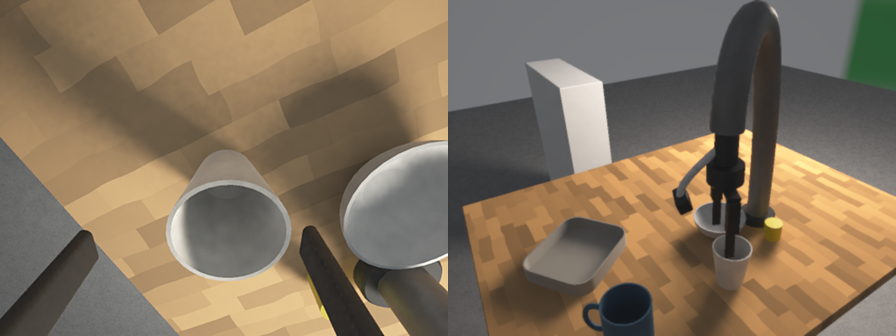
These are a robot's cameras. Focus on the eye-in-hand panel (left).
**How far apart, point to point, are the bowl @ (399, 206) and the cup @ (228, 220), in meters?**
0.182m

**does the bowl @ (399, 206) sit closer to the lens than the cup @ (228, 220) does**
nope

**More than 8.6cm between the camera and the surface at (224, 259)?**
yep

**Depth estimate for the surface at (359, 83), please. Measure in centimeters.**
18.8cm

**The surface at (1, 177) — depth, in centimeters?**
112.3cm

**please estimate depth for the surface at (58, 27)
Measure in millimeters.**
171mm

